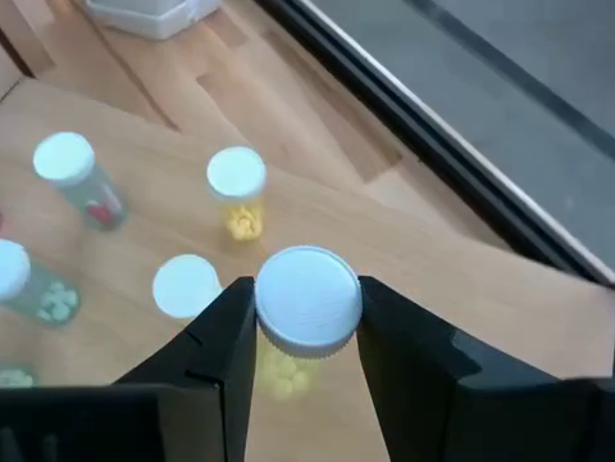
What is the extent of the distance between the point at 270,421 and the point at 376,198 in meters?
0.170

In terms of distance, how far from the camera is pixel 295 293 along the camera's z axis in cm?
9.5

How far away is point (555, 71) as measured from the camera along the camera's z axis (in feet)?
5.163

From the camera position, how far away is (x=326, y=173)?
1.020 feet

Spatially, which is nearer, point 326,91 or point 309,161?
point 309,161

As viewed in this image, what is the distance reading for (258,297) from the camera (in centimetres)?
9.4

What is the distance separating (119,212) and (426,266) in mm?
176

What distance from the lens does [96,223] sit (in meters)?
0.226

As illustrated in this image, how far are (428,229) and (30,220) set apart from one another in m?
0.235

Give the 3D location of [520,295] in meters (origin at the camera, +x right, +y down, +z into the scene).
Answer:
(0.115, 0.035, 0.235)

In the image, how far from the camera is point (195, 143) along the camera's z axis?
0.859 ft

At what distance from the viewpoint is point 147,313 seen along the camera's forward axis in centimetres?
21.6

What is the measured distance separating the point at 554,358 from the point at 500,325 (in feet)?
0.097

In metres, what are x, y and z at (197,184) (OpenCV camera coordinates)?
(-0.067, -0.029, 0.250)

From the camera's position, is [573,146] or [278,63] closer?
[278,63]

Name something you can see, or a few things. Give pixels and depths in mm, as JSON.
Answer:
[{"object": "white-capped bottle", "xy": [306, 298], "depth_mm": 95}]

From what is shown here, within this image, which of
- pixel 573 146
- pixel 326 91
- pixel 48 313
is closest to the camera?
pixel 48 313

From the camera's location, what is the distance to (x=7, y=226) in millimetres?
230
